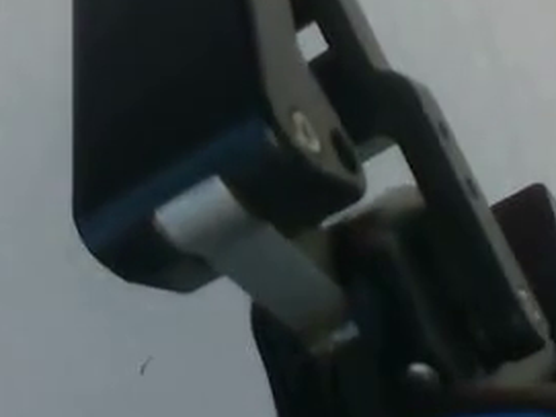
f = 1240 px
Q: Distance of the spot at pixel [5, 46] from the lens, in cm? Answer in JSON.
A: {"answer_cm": 59.8}
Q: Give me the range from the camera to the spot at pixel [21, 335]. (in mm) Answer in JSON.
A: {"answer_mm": 699}
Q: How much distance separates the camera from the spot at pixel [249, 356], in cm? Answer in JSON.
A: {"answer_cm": 69.3}
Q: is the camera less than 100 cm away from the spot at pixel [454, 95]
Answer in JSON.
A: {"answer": true}
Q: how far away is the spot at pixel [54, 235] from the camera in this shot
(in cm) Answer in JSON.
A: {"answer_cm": 65.8}
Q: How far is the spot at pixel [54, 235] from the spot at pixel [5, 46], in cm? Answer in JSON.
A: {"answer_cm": 11.0}
